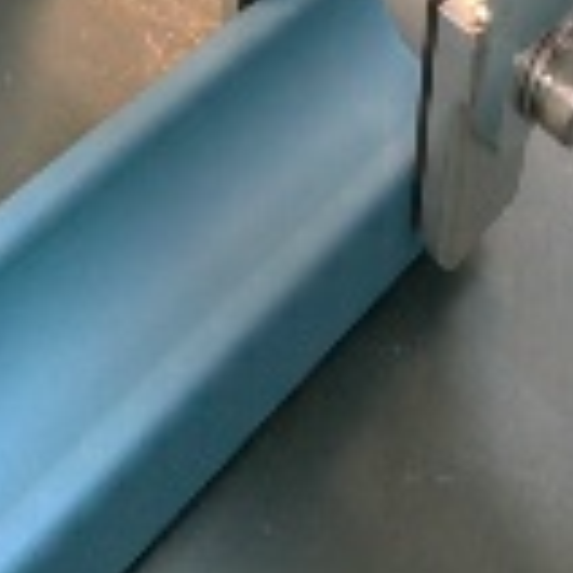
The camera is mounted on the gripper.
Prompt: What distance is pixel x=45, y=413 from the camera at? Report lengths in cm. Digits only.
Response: 13

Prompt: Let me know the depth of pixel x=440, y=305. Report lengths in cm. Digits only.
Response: 15

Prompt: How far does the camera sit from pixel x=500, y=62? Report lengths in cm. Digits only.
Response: 12

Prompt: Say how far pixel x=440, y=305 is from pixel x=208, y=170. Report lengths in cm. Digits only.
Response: 4

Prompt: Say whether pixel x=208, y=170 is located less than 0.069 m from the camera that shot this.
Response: No

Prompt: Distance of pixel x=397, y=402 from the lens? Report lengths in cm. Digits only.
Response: 14

